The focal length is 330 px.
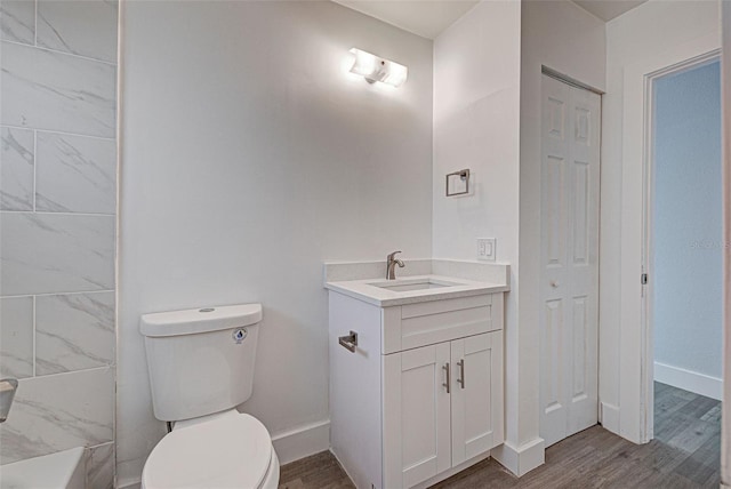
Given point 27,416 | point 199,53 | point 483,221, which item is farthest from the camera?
point 483,221

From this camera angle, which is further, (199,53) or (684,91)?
(684,91)

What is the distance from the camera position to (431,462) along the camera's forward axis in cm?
139

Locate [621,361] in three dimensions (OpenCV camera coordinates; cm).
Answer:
(142, 65, 184)

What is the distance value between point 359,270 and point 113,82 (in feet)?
4.35

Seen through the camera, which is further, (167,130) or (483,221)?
(483,221)

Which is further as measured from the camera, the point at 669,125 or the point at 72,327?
the point at 669,125

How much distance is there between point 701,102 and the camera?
2342mm

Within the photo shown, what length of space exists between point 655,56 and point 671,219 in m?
1.35

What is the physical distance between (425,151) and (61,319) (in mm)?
1920

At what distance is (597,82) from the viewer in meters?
1.90

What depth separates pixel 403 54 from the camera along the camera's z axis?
200 cm

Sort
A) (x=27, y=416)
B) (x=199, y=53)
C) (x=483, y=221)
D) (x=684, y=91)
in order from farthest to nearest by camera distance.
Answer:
(x=684, y=91), (x=483, y=221), (x=199, y=53), (x=27, y=416)

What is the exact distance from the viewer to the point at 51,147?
121 centimetres

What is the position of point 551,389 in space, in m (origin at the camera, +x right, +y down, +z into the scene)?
(0.98, 0.76, 1.77)

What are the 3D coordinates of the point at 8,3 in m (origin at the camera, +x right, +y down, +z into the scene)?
(-1.23, -0.83, 1.15)

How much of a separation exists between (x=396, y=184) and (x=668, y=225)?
2170 millimetres

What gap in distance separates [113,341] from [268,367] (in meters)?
0.64

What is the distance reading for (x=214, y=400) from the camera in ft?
4.30

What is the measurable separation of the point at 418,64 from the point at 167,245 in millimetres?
1724

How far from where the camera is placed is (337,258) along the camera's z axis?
178 cm

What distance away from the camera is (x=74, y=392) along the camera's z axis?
1.26m

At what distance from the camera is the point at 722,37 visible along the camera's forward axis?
0.63m
